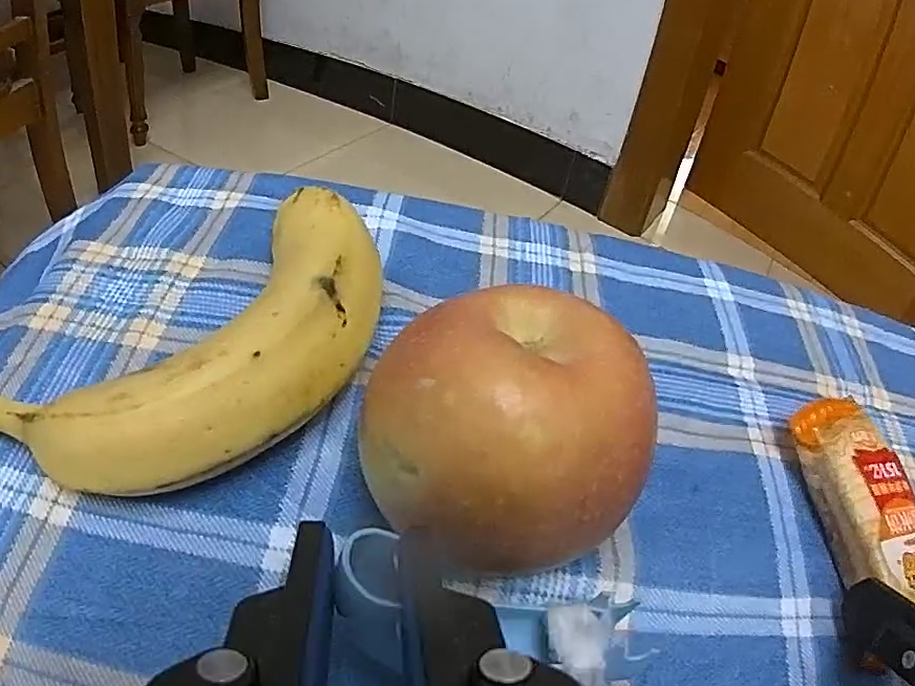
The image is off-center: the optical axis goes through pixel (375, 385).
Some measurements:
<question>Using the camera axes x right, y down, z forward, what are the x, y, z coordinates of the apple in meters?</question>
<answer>(0.025, 0.011, 0.121)</answer>
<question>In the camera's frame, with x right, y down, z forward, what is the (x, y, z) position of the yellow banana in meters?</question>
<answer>(-0.042, 0.009, 0.150)</answer>
